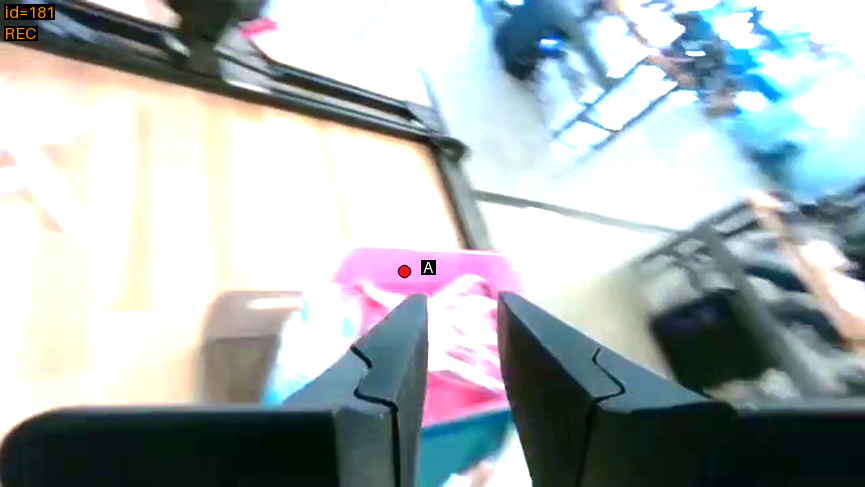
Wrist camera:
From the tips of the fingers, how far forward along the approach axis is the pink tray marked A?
Looks like 378 millimetres.
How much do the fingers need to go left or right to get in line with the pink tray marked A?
Maybe 42 millimetres to the left.
